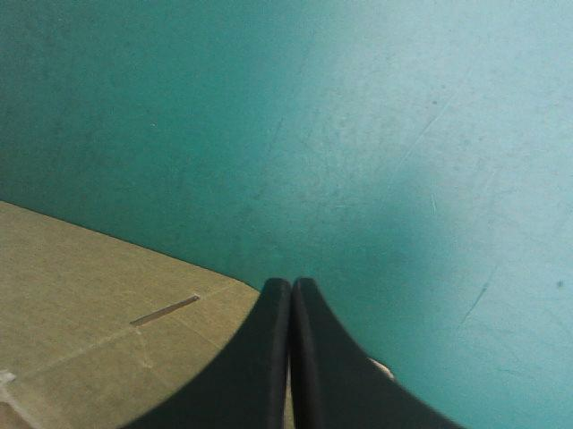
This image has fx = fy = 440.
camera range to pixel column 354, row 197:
260 mm.
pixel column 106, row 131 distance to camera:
297 mm.
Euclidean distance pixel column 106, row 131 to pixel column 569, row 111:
274 mm.
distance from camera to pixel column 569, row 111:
232 mm.
